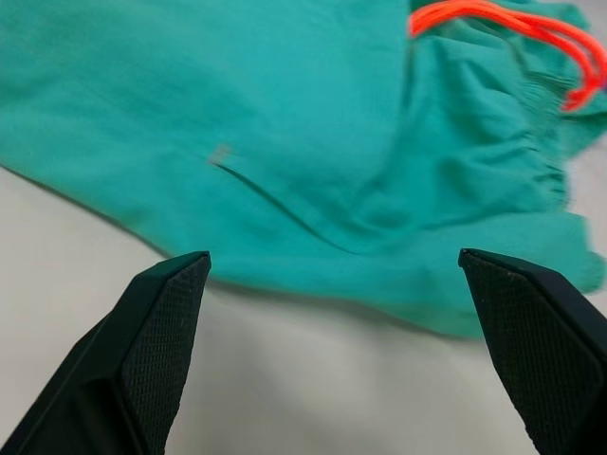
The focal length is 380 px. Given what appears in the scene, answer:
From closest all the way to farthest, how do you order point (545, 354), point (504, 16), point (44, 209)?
point (545, 354), point (44, 209), point (504, 16)

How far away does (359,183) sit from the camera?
160 mm

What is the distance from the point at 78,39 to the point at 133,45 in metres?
0.020

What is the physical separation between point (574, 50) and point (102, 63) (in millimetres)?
239

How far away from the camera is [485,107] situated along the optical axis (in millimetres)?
188

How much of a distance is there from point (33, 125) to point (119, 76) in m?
0.036

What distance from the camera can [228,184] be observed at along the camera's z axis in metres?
0.148

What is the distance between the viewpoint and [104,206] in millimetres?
135

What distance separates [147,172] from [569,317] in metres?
0.134

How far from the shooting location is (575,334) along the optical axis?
61mm

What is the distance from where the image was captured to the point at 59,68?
13.9 centimetres

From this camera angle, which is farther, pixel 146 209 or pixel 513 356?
pixel 146 209

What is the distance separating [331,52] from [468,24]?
0.097m

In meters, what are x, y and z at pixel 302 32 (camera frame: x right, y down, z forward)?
(0.000, -0.094, 0.178)

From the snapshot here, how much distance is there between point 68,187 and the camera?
0.443 feet

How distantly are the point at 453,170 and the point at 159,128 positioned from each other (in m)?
0.134

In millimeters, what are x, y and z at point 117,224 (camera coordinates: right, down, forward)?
(-70, -2, 141)

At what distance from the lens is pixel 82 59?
140 mm

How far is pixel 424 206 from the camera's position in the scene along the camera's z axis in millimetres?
178

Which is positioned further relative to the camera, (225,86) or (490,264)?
(225,86)

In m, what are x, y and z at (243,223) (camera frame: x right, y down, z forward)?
(-0.023, -0.002, 0.147)

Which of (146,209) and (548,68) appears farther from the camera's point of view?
(548,68)

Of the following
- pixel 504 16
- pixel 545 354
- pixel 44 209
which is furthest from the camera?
pixel 504 16
